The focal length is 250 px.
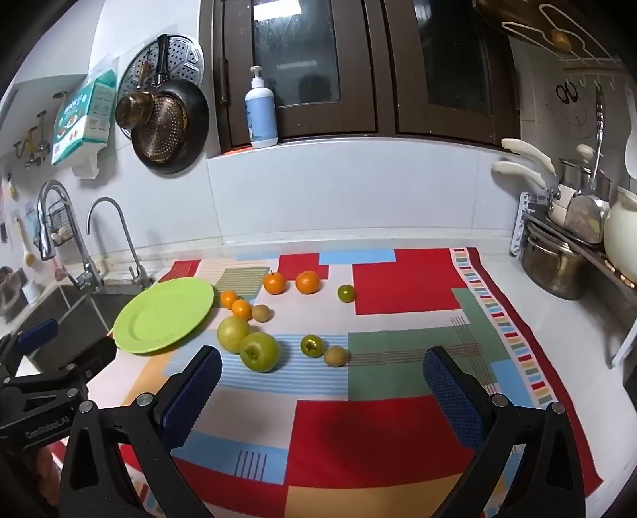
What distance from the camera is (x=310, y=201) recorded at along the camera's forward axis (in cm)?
49.6

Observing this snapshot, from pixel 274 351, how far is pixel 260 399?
60 mm

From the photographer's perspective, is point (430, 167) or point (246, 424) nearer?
point (246, 424)

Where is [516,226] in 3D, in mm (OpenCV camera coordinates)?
(462, -114, 442)

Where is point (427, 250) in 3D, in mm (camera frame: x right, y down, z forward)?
(226, -52, 493)

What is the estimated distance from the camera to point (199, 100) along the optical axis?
0.361 meters

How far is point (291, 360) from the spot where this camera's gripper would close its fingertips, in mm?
190

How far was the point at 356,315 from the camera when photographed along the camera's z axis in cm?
36.6

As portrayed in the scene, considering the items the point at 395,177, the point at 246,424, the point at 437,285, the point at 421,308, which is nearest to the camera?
the point at 246,424

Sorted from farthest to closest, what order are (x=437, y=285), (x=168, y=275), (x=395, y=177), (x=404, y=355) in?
(x=168, y=275) → (x=395, y=177) → (x=437, y=285) → (x=404, y=355)

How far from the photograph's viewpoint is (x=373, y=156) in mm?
437

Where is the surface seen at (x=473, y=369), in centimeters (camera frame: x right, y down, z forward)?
(19.0, 12.0, 24.9)

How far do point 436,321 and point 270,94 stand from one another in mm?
520

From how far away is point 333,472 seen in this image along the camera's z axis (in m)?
0.171

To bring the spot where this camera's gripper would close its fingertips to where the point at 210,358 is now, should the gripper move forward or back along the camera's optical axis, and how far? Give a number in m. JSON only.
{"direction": "back", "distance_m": 0.042}

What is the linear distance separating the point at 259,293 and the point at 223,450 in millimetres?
289

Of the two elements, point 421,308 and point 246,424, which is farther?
point 421,308

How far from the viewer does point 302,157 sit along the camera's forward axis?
1.472 feet

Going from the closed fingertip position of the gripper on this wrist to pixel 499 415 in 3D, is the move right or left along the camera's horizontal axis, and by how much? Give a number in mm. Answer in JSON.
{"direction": "right", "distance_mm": 52}

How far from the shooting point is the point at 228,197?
0.498 meters

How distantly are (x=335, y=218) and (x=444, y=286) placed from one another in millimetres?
260

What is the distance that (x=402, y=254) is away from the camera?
0.493m

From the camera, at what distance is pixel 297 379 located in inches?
10.69

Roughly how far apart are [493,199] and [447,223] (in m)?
0.139

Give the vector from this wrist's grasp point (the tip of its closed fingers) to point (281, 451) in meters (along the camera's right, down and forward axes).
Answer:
(-0.041, 0.136, 0.063)

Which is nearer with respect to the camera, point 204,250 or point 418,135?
point 418,135

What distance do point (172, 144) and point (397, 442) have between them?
2.028 feet
